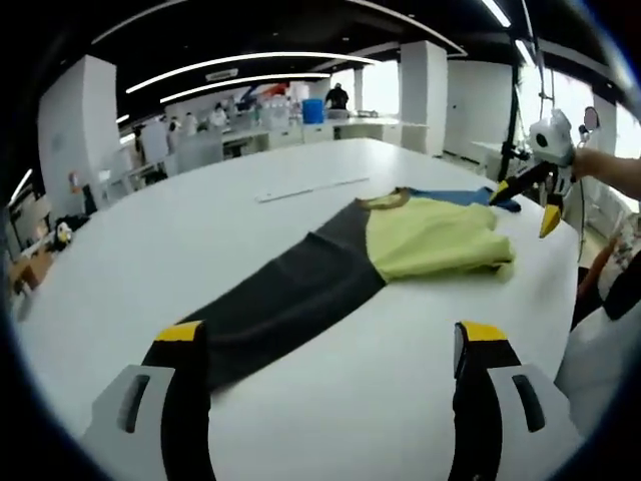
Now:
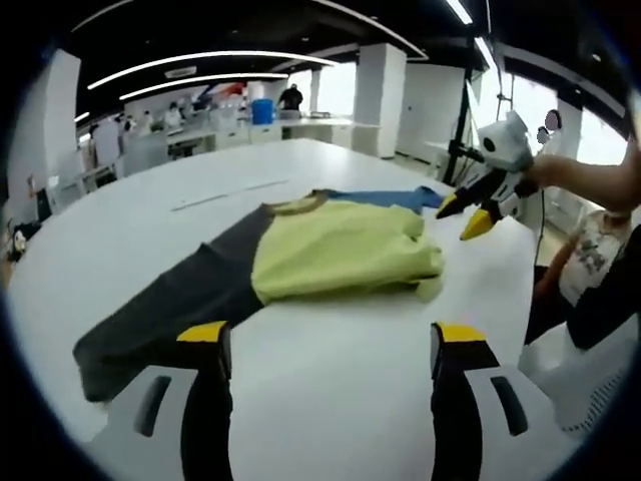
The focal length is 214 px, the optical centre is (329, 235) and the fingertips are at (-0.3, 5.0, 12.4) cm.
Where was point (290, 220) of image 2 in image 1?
[386, 214]
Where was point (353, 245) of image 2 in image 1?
[451, 234]
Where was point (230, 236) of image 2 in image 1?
[335, 227]
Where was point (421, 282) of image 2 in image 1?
[502, 264]
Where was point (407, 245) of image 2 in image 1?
[491, 235]
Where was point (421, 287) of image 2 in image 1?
[502, 269]
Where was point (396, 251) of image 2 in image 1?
[484, 239]
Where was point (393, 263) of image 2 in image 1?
[484, 248]
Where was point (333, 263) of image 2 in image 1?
[439, 248]
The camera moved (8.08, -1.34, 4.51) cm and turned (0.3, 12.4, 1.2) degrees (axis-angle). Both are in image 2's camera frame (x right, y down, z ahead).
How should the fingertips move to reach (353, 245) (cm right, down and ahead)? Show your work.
Same point in image 1: (451, 234)
Lens distortion: too large to triangulate
Estimated depth ≈ 24.1 cm
Right of the camera = (x - centre x) · depth / focal length = (353 - 329) · 24.1 / 214 = 2.7 cm
Down from the camera = (y - centre y) · depth / focal length = (245 - 235) · 24.1 / 214 = 1.1 cm
From the fingertips = (right, down, depth) - fingertips = (2.7, 1.1, 24.1) - (-0.3, 5.0, 12.4) = (3.0, -3.9, 11.7) cm
Between the fingers? no
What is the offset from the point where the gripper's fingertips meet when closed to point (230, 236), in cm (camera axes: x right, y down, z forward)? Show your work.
Same point in image 1: (335, 227)
Lens distortion: too large to triangulate
Estimated depth ≈ 28.7 cm
Right of the camera ≈ -14.3 cm
Down from the camera ≈ 0.2 cm
From the fingertips = (right, down, depth) - fingertips = (-14.3, 0.2, 28.7) - (-0.3, 5.0, 12.4) = (-14.0, -4.8, 16.3) cm
Between the fingers? no
